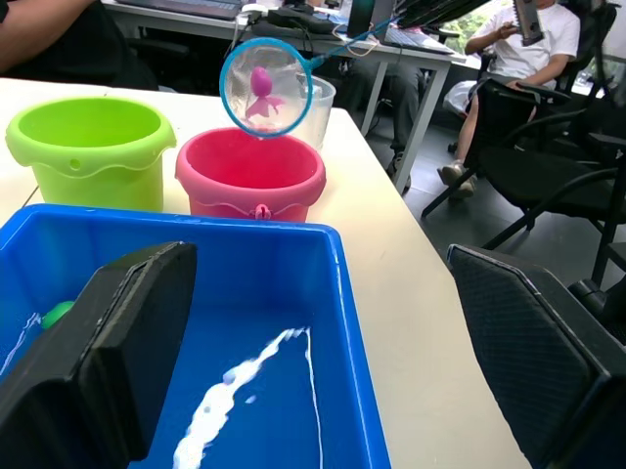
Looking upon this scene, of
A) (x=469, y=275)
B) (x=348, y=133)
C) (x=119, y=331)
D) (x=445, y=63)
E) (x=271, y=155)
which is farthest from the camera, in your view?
(x=445, y=63)

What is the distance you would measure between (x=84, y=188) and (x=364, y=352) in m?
0.220

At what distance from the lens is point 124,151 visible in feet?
0.858

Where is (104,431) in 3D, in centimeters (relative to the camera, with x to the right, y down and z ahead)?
(-3.1, 2.9, 5.6)

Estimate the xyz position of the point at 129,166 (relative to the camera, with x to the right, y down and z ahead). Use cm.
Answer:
(-12.9, -4.9, 26.8)

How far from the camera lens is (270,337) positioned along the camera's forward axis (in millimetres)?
241

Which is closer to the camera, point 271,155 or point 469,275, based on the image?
point 469,275

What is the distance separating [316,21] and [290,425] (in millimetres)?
961

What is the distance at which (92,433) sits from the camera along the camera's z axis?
0.180ft

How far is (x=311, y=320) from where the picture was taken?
0.250 metres

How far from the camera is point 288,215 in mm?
255

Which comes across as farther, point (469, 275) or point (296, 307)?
point (296, 307)

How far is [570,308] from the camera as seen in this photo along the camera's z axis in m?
0.063

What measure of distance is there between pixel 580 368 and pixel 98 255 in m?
0.247

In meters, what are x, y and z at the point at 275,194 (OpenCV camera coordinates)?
(-0.024, -0.026, 0.245)

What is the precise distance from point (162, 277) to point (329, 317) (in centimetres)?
14.0

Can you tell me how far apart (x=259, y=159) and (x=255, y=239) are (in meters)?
0.114

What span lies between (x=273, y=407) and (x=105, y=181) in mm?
190

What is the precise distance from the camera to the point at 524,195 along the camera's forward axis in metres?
1.149

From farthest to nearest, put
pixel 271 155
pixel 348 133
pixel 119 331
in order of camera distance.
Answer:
pixel 348 133, pixel 271 155, pixel 119 331

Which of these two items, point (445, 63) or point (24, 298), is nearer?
point (24, 298)

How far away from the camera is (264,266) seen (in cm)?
24.4

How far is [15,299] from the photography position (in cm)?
20.0
